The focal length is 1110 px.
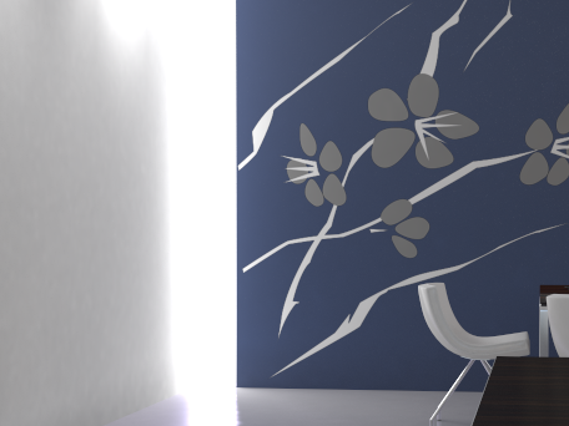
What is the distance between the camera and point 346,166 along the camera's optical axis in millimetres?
7727

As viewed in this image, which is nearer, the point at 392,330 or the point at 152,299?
the point at 152,299

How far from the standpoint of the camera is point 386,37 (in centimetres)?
769

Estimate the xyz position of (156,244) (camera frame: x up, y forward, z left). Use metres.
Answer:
(-0.21, 7.19, 0.80)

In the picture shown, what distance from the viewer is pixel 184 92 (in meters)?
7.76

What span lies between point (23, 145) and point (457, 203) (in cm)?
322

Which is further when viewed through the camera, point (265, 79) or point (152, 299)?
point (265, 79)

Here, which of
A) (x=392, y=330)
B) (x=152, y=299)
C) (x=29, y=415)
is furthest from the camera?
(x=392, y=330)

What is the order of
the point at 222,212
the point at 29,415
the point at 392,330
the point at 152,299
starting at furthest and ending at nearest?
1. the point at 222,212
2. the point at 392,330
3. the point at 152,299
4. the point at 29,415

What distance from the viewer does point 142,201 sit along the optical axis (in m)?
6.97

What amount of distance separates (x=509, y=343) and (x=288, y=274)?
2365 mm

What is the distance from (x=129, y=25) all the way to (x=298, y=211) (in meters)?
1.80

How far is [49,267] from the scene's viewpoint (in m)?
5.68

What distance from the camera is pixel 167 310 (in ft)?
24.3

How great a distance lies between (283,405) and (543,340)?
2.15 m

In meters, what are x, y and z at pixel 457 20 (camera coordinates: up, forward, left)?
(1.32, 7.58, -1.18)

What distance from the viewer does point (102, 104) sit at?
637 cm

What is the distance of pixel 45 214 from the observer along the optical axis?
18.5 feet

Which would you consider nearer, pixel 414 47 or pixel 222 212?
pixel 414 47

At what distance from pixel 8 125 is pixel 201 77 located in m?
3.01

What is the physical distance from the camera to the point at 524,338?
6.12 meters

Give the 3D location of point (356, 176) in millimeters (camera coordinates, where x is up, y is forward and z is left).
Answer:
(256, 7707, -499)

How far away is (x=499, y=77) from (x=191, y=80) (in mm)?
2149
